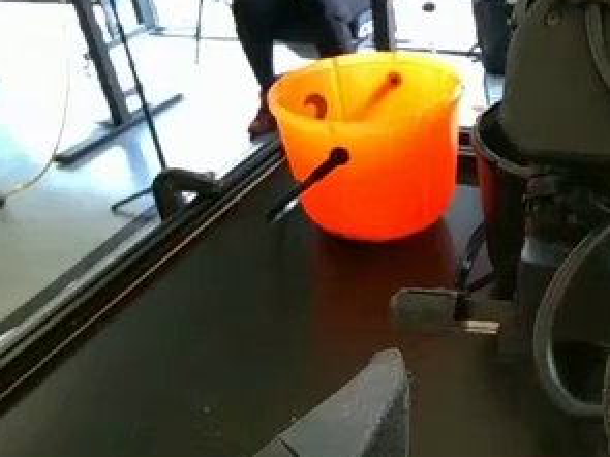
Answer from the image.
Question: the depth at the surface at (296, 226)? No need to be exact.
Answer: 27 inches

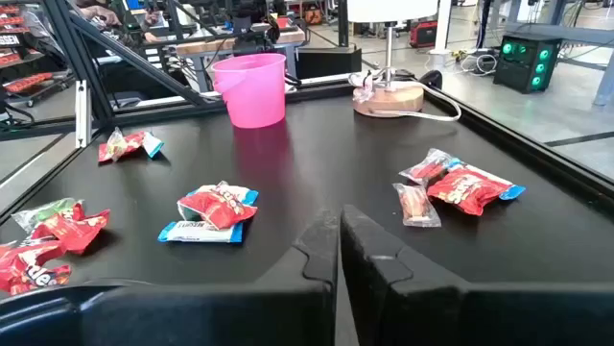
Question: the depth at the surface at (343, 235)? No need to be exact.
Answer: 4 inches

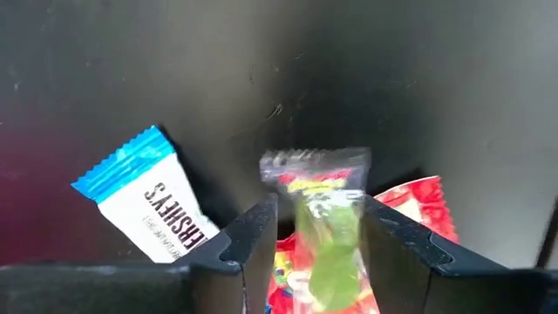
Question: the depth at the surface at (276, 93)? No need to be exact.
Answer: 4 inches

